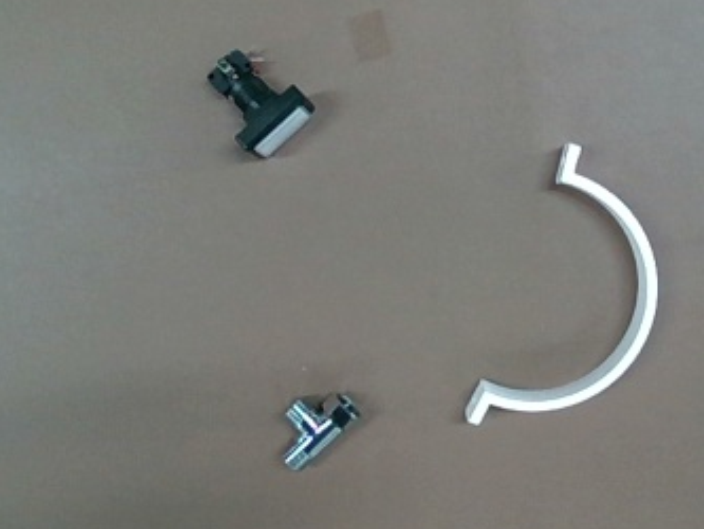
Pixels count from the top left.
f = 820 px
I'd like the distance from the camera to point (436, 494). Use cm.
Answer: 56.1 centimeters
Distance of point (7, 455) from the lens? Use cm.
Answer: 58.2 centimeters
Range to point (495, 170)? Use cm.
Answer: 54.0 centimeters
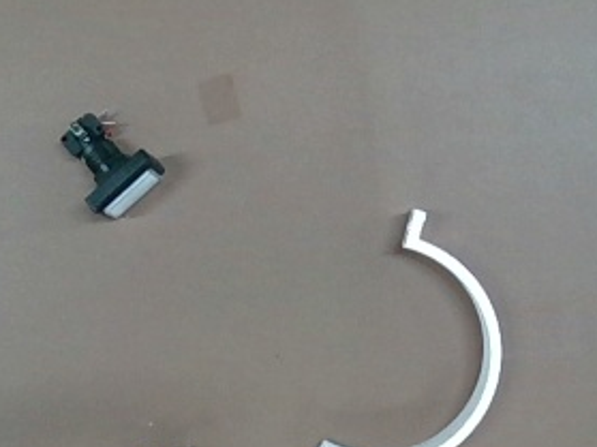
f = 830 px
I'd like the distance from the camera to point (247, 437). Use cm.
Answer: 55.8 centimeters
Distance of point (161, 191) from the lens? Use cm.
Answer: 56.1 centimeters
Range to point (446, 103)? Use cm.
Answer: 56.0 centimeters
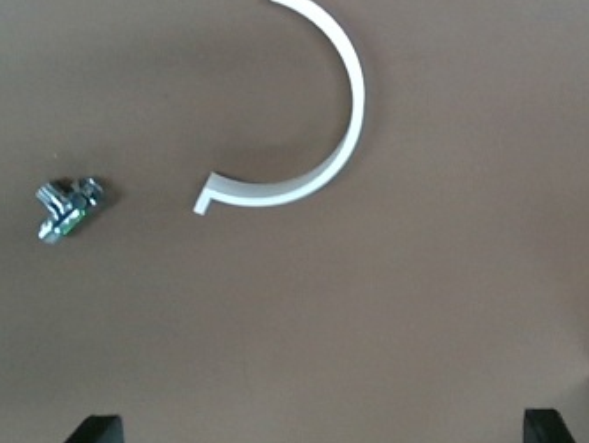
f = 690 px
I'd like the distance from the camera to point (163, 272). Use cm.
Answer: 57.1 centimeters
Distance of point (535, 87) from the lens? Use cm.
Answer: 47.7 centimeters
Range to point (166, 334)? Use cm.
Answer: 59.6 centimeters
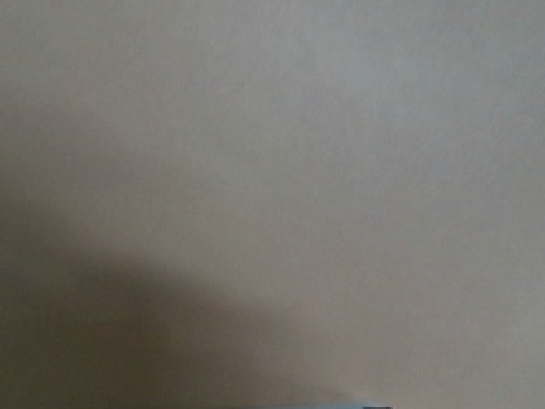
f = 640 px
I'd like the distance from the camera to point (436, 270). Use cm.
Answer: 36.4 centimeters
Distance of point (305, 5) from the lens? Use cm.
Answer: 32.1 centimeters
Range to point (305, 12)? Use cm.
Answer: 32.2 centimeters
